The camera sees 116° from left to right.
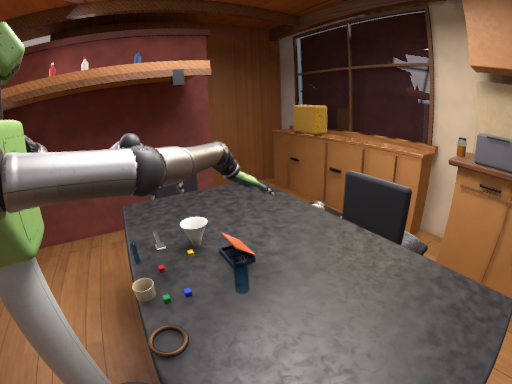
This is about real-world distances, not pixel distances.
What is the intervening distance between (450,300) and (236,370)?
670 millimetres

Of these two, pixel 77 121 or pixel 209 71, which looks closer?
pixel 209 71

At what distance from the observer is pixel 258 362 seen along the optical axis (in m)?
0.497

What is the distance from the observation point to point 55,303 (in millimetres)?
488

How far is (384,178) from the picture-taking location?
242.8 centimetres

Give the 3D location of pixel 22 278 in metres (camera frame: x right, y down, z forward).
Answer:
(-0.538, 0.199, 0.383)

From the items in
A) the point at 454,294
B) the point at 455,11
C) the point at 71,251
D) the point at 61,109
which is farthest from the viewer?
the point at 71,251

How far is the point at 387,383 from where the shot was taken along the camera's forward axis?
392 mm

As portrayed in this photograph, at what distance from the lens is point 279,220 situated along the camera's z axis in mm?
1228

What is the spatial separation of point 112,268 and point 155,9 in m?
2.769

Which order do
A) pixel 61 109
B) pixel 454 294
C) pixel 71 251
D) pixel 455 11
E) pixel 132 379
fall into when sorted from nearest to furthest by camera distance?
pixel 454 294
pixel 132 379
pixel 455 11
pixel 61 109
pixel 71 251

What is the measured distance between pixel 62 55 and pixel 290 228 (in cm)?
284.2

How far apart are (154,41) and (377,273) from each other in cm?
297.5

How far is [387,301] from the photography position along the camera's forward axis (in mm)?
644

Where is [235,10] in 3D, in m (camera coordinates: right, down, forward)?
(-0.259, -2.297, 2.634)

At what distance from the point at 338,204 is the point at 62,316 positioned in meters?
3.056

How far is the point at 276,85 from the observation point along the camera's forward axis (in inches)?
163.53

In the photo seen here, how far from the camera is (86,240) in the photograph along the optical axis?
8.147 ft

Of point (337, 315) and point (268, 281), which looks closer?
point (337, 315)

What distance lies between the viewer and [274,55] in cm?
396.6

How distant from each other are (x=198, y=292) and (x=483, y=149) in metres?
1.909

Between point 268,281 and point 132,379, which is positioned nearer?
point 268,281

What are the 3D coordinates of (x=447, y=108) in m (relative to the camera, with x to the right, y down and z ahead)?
(1.907, -0.831, 1.926)
